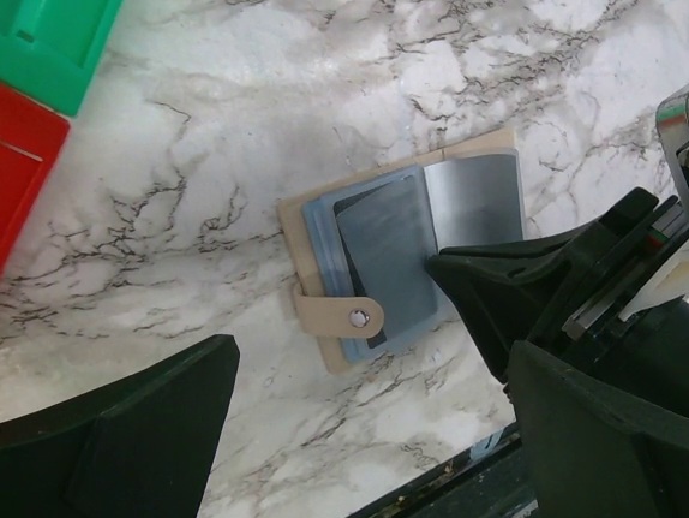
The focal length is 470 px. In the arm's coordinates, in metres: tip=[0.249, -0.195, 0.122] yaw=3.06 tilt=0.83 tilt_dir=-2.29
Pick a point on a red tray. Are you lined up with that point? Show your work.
Red tray: pixel (33, 132)
Where the gripper would land if lowered vertically: (258, 289)
Error right in the image ≈ -0.081 m
Error up in the image ≈ 0.069 m
Image right, in the arm's axes = (cos(yaw), sin(yaw)) = (cos(3.06), sin(3.06)) = (-0.997, 0.082)
Image up, in the arm's axes = (-sin(yaw), cos(yaw)) = (-0.082, -0.997)
Move = error right × image right + error up × image up = -0.081 × (-0.997, 0.082) + 0.069 × (-0.082, -0.997) = (0.075, -0.075) m
New position = tip + move = (0.249, -0.195) + (0.075, -0.075) = (0.324, -0.270) m
Length of the move = √(0.075² + (-0.075)²) = 0.106 m
Lined up (within 0.02 m)? 0.106 ≥ 0.02, so no
